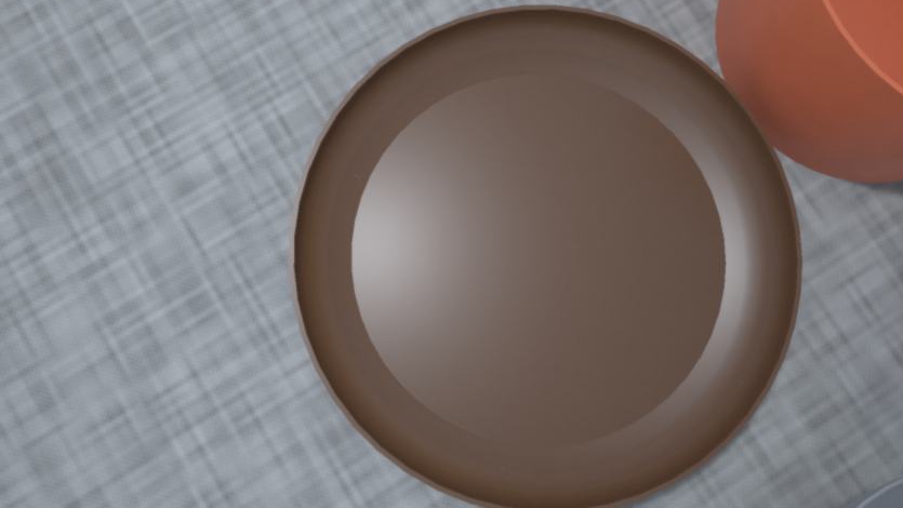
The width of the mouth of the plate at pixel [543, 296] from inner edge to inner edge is 0.20m.
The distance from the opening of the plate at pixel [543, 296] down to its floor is 0.02m.
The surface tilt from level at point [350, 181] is 26 deg.
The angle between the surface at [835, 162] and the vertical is 4 deg.
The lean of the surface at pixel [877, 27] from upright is 90 deg.
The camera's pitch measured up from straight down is 7 deg.
